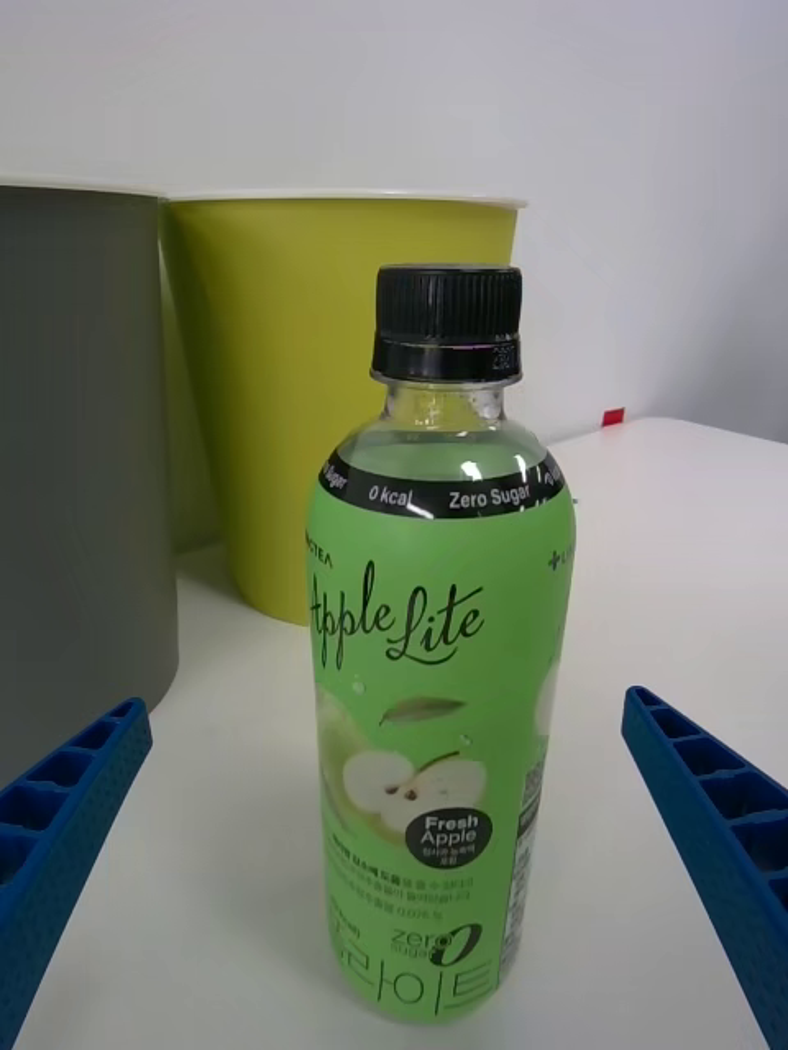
**Question:** check: width of the bottle < 1.8 in?
**Answer:** No

**Question:** Compute the norm of the vector from the bottle at (439,563) to the gray bin at (86,560).
**Answer:** 7.3 in

